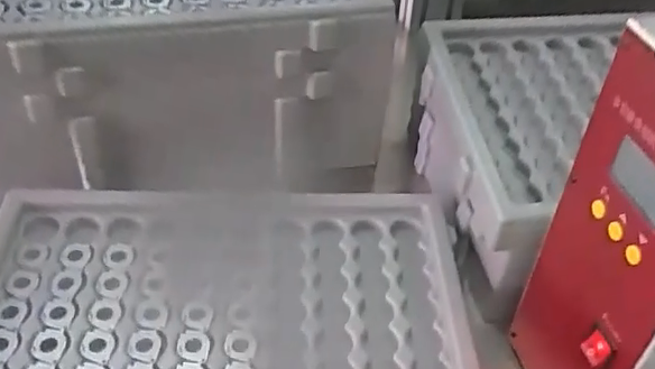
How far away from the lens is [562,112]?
2.113 feet

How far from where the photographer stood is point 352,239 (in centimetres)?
60.1

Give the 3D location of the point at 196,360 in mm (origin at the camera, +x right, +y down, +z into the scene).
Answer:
(-98, 132, 495)

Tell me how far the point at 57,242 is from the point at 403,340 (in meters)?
0.308

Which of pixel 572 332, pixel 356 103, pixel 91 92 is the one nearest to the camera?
pixel 572 332

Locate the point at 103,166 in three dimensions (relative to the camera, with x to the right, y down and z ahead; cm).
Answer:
(-21.8, -1.7, 65.6)

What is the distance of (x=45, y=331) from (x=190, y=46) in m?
0.262

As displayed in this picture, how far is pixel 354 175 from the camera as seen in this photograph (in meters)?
0.765

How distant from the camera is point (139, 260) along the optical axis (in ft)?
1.870

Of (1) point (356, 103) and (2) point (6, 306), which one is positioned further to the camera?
(1) point (356, 103)

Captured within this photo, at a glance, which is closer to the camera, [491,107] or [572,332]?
[572,332]

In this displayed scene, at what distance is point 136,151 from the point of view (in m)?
0.649

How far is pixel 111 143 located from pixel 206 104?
0.332 feet

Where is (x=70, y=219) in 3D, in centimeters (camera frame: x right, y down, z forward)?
(-23.1, 3.2, 60.3)

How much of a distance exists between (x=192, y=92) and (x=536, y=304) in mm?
353

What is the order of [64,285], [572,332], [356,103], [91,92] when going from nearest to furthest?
[572,332]
[64,285]
[91,92]
[356,103]

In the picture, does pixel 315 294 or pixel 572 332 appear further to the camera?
pixel 315 294

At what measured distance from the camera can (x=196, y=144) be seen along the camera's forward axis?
64.3cm

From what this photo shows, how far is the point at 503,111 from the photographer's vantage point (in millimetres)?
639

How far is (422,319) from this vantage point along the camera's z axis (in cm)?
54.2

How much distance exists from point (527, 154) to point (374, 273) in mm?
174

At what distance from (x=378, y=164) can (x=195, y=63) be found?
0.902 feet

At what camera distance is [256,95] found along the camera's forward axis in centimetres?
64.5
